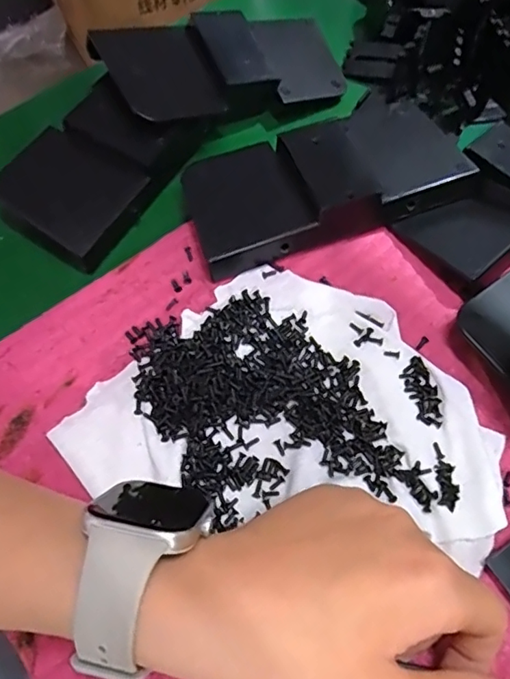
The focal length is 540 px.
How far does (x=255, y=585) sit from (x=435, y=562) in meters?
0.060

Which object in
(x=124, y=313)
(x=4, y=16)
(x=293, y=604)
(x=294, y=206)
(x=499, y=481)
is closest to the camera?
(x=293, y=604)

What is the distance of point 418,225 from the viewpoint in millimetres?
320

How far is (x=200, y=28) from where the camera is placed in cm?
34.2

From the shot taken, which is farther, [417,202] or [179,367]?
[417,202]

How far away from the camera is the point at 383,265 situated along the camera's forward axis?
0.312 meters

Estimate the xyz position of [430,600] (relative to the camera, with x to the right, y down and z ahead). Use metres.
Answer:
(0.056, 0.083, 0.172)

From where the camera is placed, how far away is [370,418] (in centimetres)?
26.6

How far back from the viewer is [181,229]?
31.4 cm

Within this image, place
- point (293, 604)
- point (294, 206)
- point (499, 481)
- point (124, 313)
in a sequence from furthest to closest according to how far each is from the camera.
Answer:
point (294, 206), point (124, 313), point (499, 481), point (293, 604)

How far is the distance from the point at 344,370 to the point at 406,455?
5.1 cm

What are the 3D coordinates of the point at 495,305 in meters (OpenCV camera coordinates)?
(0.127, -0.018, 0.283)

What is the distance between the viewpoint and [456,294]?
30.2 cm

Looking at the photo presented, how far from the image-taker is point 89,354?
10.94 inches

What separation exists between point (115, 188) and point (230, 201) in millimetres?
70

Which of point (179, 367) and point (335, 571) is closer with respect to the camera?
point (335, 571)

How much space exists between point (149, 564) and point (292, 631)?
4.8 centimetres

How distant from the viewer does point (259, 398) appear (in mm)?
266

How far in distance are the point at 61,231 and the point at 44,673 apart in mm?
221

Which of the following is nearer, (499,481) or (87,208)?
(499,481)

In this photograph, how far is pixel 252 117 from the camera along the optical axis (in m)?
0.368

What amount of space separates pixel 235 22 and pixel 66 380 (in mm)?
244

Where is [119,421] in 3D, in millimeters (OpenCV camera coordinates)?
(-65, 40, 262)
